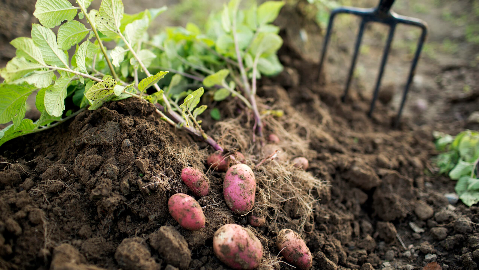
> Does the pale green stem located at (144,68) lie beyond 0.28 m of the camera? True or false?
true
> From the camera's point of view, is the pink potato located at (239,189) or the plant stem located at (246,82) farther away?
the plant stem
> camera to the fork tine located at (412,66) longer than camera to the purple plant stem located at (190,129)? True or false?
true
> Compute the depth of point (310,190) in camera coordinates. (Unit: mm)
505 mm
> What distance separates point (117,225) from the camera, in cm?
39.1 cm
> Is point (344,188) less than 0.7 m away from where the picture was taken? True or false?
true
